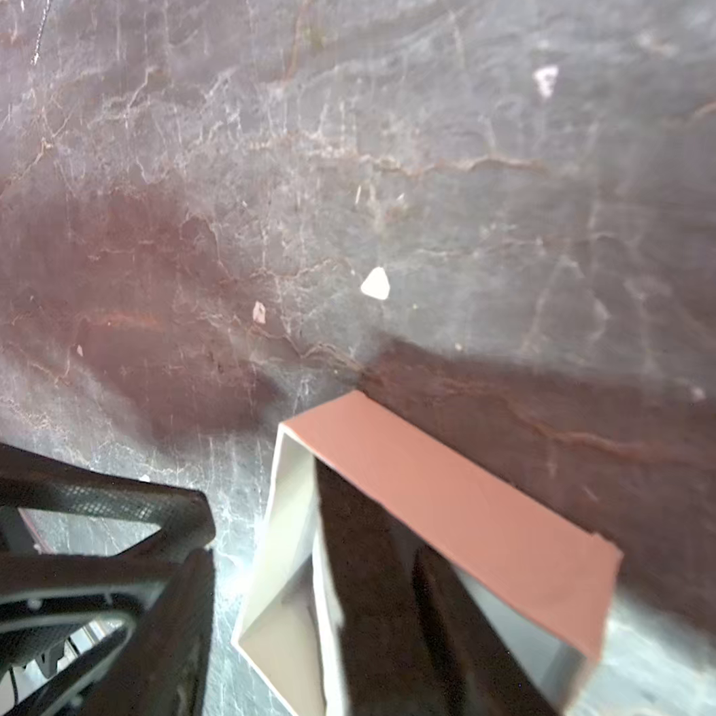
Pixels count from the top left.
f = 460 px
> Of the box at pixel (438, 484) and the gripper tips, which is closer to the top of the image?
The box at pixel (438, 484) is nearer the top of the image than the gripper tips.
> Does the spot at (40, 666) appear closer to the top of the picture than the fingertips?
No.
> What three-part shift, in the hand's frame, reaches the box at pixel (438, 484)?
I'd say 30 millimeters right, 8 millimeters up and 17 millimeters forward.
